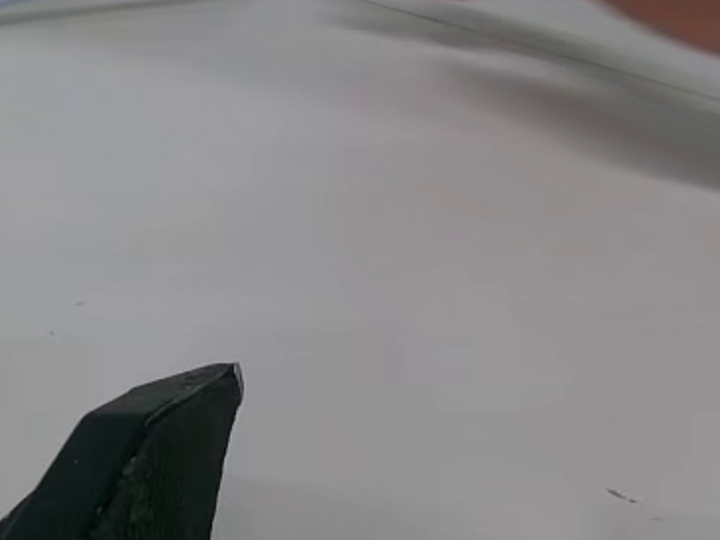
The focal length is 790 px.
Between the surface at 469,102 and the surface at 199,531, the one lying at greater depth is the surface at 469,102.
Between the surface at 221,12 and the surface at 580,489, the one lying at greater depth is the surface at 221,12.
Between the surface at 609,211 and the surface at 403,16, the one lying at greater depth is the surface at 403,16.
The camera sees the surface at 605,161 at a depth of 24cm.
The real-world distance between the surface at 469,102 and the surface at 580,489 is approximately 14cm.
